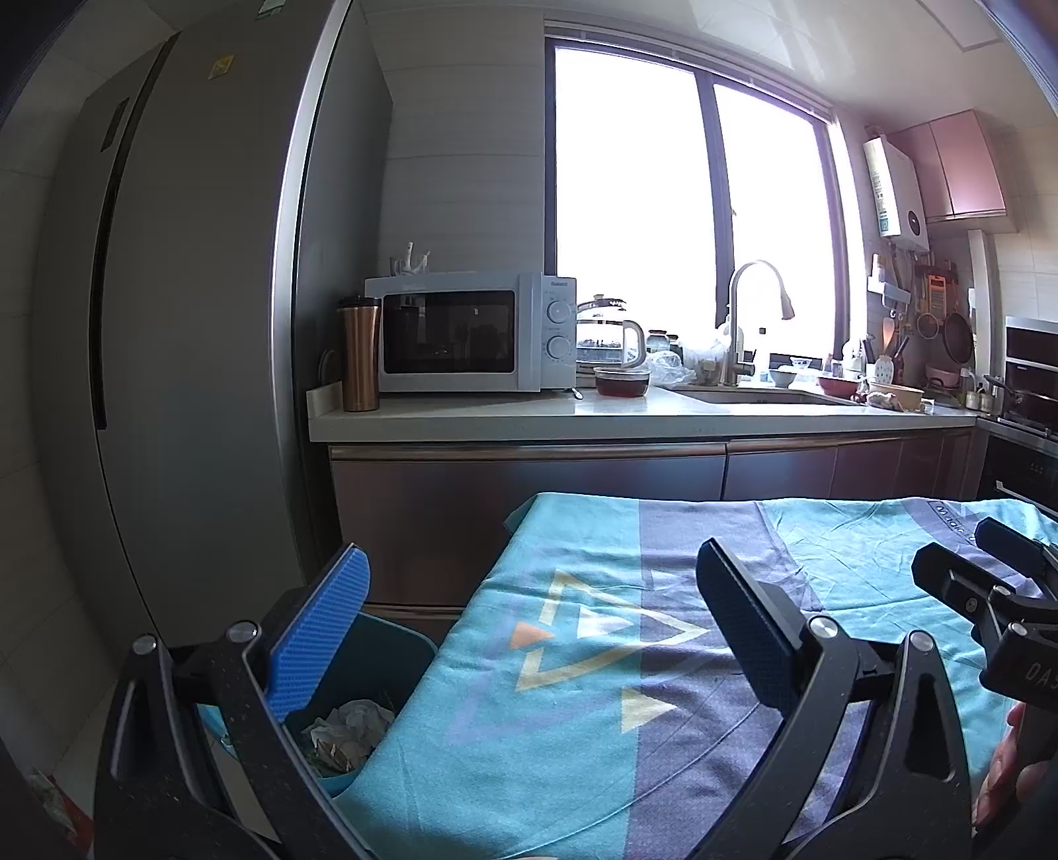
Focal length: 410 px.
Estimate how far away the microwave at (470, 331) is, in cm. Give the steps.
True span ≈ 24.1 cm
Opposite edges: (470, 273), (471, 392)
Apparent span = sqrt((471 - 470)^2 + (392 - 273)^2) = 119 px
Distance = focal length * true span / apparent span = 410 * 24.1 / 119 = 83.0 cm
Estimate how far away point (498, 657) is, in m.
0.24
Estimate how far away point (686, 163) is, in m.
1.23
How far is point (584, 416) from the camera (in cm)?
66.4
